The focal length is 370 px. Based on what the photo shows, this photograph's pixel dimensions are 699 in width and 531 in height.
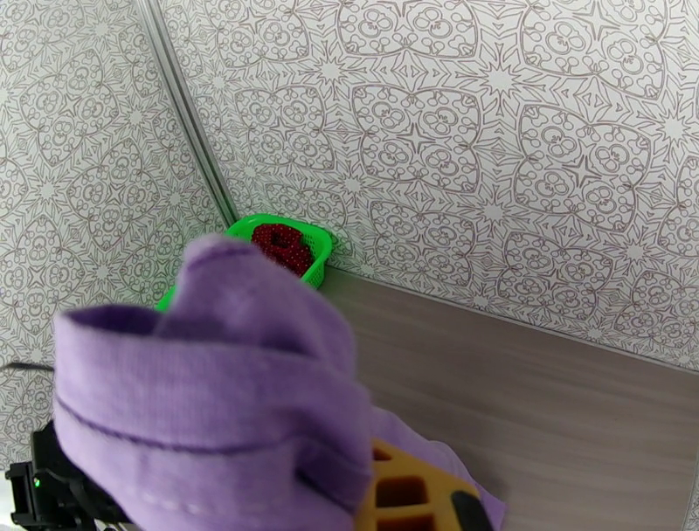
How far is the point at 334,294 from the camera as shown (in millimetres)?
751

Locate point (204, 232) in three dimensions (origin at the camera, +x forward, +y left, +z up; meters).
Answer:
(0.807, 0.332, 0.086)

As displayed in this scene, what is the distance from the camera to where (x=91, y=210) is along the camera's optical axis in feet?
1.768

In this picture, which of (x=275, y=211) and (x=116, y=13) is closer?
(x=116, y=13)

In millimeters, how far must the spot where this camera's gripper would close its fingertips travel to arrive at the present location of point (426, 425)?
496

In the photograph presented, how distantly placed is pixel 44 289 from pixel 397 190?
0.653 meters

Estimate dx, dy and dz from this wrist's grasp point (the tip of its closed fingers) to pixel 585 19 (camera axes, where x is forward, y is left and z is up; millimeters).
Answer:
(163, -260, 323)

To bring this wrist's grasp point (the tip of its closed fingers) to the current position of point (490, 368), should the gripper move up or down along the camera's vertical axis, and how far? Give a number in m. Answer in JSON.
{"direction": "down", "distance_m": 0.118}

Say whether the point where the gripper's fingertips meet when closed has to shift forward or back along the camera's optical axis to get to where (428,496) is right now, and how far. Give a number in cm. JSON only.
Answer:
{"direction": "back", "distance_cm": 3.0}

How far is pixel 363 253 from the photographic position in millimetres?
737

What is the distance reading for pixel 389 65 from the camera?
1.414ft

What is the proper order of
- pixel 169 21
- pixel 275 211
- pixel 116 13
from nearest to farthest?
pixel 116 13 → pixel 169 21 → pixel 275 211

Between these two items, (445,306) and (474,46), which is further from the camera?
(445,306)

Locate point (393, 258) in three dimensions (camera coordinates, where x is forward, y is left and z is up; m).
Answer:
(0.704, -0.088, 0.023)

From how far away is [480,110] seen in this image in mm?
416

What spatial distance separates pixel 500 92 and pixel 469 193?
0.171m

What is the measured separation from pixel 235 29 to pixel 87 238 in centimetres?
45.3

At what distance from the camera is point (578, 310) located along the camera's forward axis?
551 mm

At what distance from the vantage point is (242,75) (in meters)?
0.549

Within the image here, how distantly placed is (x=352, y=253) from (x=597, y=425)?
0.581 metres

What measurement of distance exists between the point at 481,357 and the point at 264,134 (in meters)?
0.555

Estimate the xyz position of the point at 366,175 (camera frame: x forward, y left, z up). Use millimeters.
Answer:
(592, -31, 154)

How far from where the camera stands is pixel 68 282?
0.525 metres

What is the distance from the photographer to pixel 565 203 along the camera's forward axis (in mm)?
438

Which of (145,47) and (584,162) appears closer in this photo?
(584,162)

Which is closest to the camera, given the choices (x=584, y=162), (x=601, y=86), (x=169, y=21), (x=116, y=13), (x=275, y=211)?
(x=601, y=86)

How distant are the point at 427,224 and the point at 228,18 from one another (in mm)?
488
